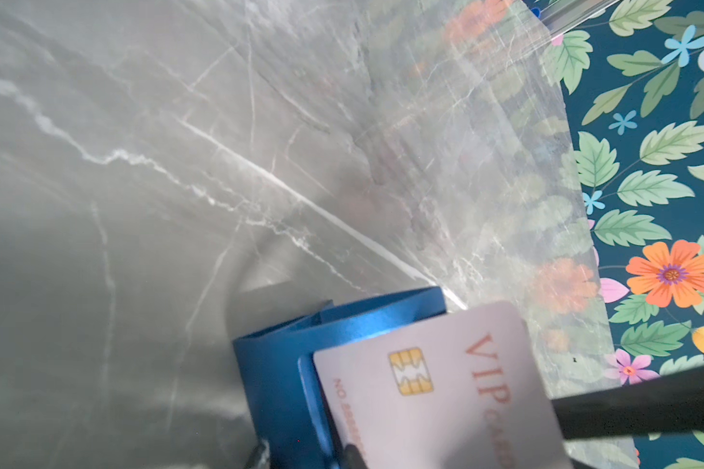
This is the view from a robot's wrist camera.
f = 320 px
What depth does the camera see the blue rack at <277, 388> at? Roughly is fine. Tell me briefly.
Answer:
9 cm or so.
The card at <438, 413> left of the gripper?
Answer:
No.
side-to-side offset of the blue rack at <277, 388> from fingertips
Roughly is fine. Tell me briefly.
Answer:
1 cm to the left, roughly.
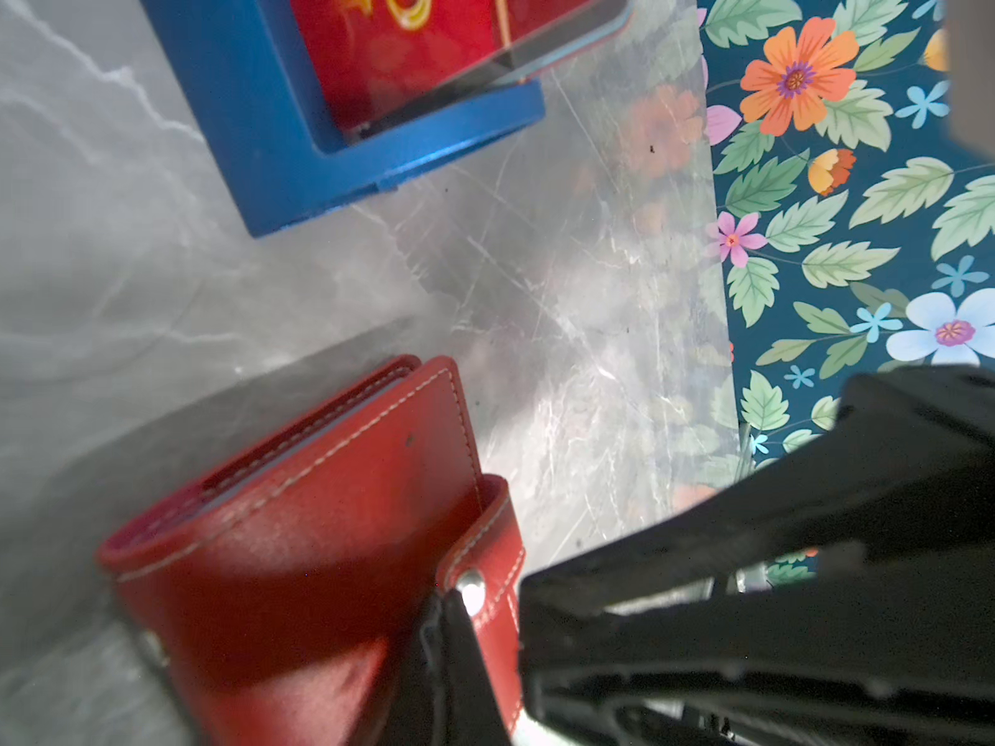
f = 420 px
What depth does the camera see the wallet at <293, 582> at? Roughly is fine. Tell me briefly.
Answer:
7 cm or so.
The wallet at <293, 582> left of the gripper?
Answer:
Yes.
